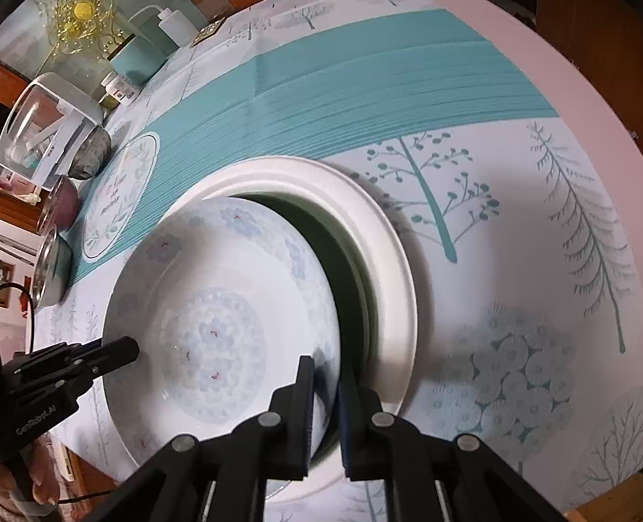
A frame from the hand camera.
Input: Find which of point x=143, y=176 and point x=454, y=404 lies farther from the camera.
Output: point x=143, y=176
